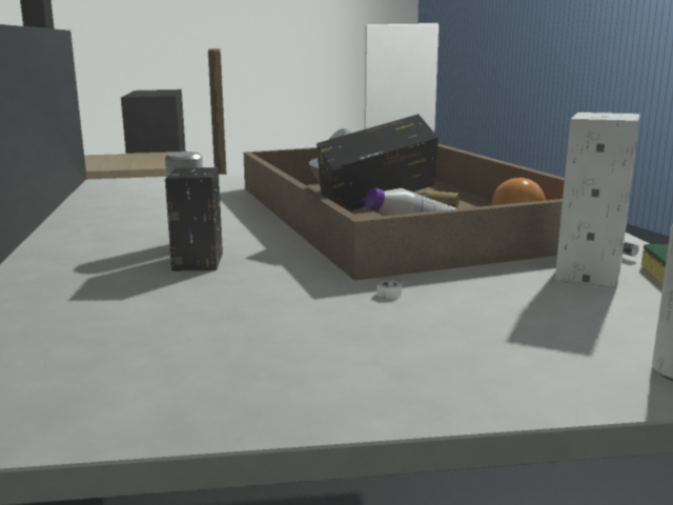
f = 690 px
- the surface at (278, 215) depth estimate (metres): 1.17
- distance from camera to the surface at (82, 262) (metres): 0.93
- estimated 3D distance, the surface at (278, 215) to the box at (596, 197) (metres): 0.53
